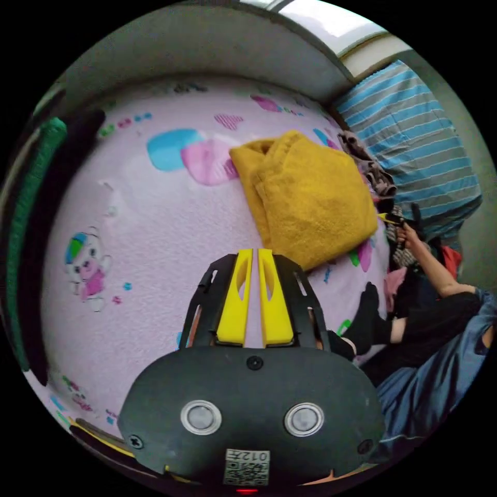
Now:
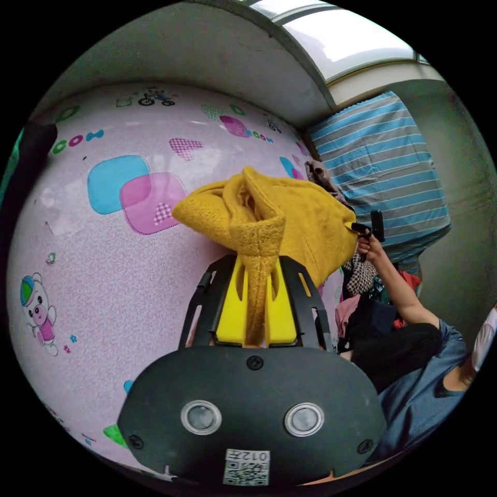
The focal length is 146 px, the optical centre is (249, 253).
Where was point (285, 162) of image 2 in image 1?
[319, 133]
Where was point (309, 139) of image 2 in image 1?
[337, 112]
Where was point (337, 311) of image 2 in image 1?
[386, 282]
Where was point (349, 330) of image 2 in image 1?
[397, 302]
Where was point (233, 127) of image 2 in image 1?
[265, 104]
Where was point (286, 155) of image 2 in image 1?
[318, 127]
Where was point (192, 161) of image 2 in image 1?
[239, 132]
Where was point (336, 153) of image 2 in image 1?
[365, 124]
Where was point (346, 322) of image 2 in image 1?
[394, 294]
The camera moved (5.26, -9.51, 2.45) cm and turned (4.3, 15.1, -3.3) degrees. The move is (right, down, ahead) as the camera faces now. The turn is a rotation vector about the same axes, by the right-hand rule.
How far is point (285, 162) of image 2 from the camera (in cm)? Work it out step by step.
In image 1: (319, 133)
Lens distortion: too large to triangulate
Depth by eye ≈ 70.2 cm
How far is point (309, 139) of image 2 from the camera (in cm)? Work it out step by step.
In image 1: (337, 112)
Lens distortion: too large to triangulate
Depth by eye ≈ 105.1 cm
